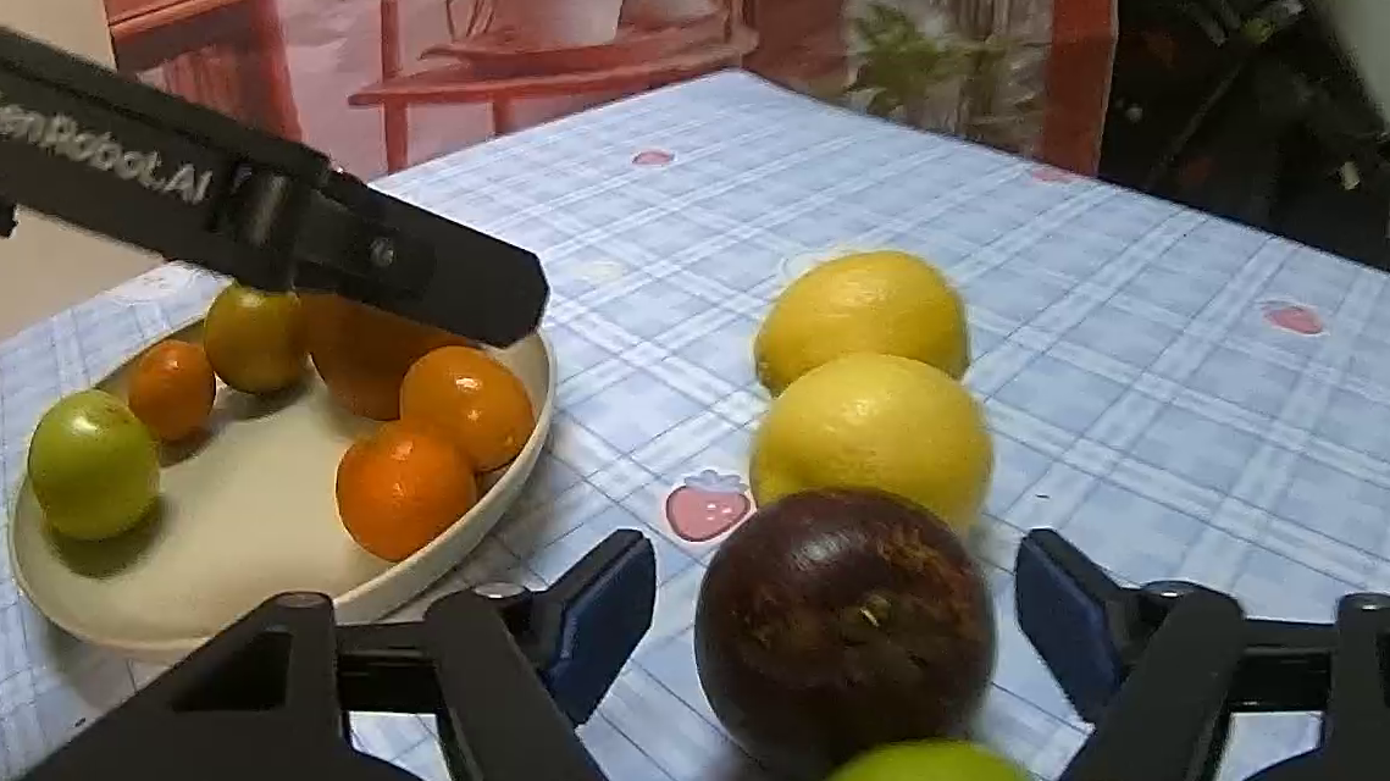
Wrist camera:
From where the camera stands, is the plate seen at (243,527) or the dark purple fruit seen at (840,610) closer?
The dark purple fruit
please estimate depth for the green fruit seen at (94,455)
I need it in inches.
8.1 inches
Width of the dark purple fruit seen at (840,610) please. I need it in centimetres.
4.7 centimetres
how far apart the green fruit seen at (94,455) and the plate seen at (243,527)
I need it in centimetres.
5.3 centimetres
